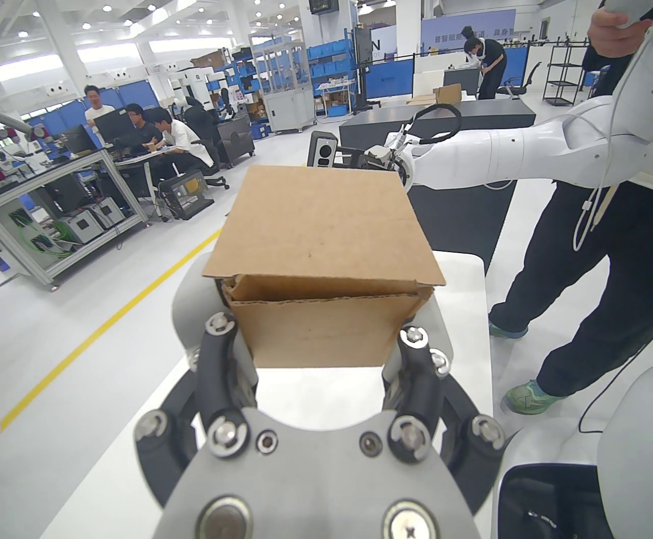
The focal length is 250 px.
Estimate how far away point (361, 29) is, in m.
5.492
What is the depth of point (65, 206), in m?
2.587
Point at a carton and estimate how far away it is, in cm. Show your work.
Position in the image: (317, 239)
Edge pixels: (204, 267), (438, 267)
Size in pixels = 438 − 204 = 234 px
Actual size ≈ 8.3 cm
Distance from the camera = focal length × actual size / size in pixels = 250 × 8.3 / 234 = 8.9 cm
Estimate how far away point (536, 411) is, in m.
0.834
